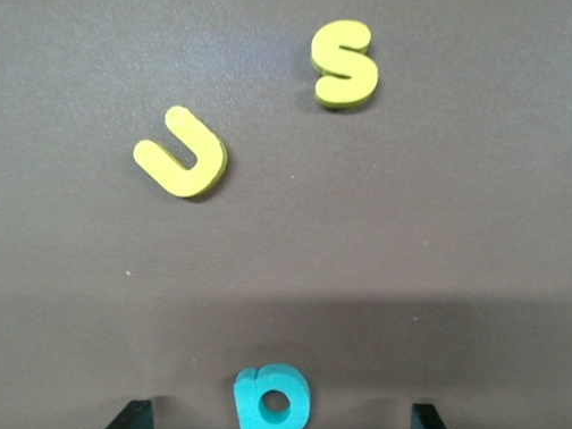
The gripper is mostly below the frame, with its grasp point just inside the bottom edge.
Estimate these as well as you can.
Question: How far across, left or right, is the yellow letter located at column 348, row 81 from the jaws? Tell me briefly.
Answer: 2 centimeters to the right, roughly.

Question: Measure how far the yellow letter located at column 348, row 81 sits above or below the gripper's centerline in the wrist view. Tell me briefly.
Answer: Shift 12 centimeters up to line up.

